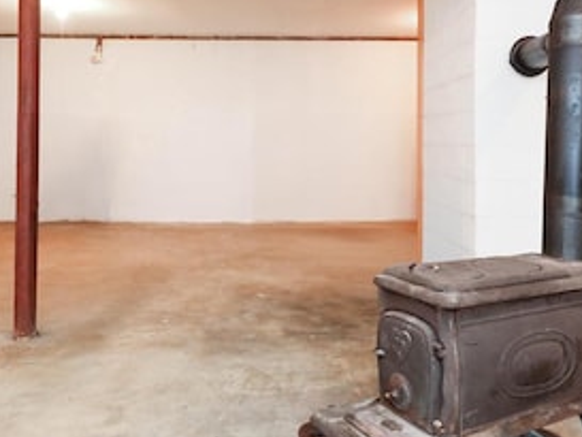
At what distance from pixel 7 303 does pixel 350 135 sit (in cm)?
487

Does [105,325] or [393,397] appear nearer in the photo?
[393,397]

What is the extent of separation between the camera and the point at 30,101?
3216 millimetres

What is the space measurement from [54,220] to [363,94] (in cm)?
459

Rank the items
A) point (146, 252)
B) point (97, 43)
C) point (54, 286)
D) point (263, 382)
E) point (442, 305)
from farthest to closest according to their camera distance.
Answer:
1. point (97, 43)
2. point (146, 252)
3. point (54, 286)
4. point (263, 382)
5. point (442, 305)

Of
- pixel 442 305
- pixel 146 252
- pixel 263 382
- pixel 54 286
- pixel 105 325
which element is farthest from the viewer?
pixel 146 252

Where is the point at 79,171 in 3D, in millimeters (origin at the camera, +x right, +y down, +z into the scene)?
(-2904, -675, 7557)

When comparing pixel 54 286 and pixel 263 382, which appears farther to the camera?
pixel 54 286

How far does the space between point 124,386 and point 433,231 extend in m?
2.68

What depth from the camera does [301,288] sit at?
14.4ft

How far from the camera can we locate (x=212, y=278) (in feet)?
15.4

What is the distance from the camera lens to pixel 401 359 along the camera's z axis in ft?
5.81

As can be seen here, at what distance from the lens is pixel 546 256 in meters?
2.05

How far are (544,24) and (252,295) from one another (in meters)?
2.76

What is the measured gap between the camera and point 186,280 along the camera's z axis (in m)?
4.63

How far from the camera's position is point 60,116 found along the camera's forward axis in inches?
293

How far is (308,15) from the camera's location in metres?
6.03

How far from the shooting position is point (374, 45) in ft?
24.1

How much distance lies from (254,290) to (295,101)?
378 cm

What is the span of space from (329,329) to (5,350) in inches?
72.9

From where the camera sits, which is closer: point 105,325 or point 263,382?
point 263,382

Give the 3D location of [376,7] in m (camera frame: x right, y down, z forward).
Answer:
(0.89, -2.23, 5.62)

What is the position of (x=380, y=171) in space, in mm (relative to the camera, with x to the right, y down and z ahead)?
(1231, -677, 7582)
